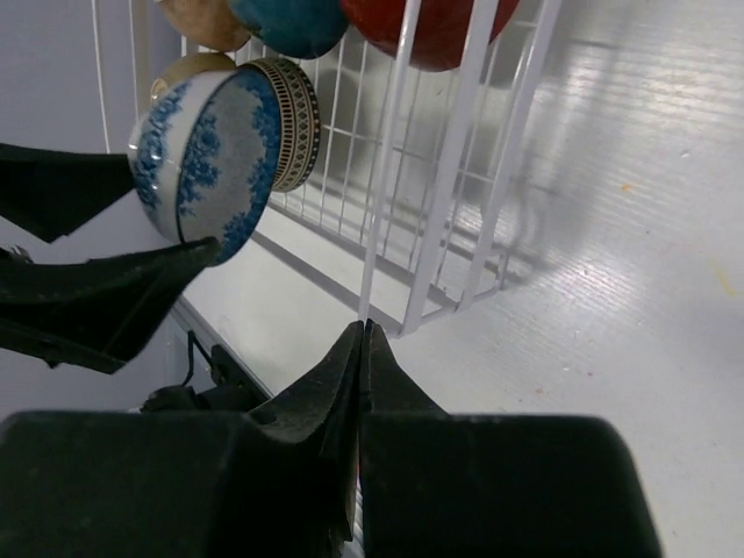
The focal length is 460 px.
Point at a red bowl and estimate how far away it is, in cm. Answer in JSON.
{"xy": [386, 20], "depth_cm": 23.7}
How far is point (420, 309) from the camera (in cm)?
25.3
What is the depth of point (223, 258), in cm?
28.6
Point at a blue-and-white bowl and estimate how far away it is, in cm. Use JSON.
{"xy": [205, 148], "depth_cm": 24.2}
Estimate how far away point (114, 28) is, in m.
0.591
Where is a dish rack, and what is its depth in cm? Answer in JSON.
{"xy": [407, 188], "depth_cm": 37.7}
